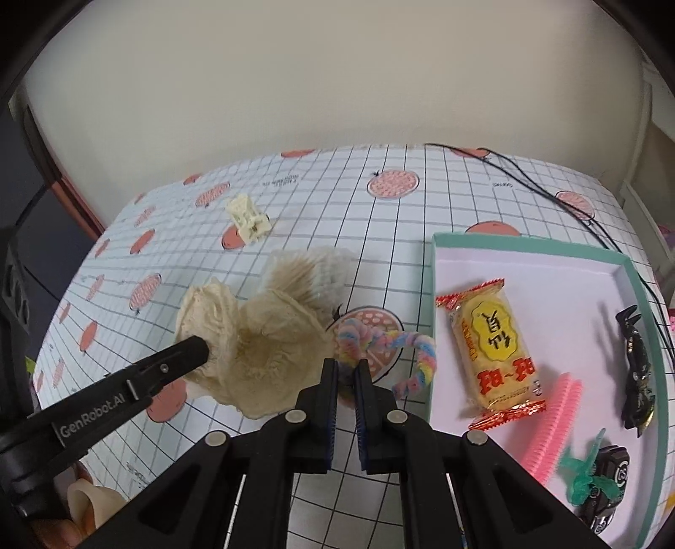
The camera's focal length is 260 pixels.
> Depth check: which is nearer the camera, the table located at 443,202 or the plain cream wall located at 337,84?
The table is nearer.
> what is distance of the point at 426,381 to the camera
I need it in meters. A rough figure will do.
0.12 meters or so.
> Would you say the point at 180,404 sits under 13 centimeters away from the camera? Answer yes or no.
No.
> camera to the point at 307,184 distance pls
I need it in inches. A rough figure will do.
Estimated at 13 inches.
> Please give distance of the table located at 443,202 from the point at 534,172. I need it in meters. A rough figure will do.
Roughly 0.19 meters in a straight line.
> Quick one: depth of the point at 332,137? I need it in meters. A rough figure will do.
The depth is 0.42 meters.
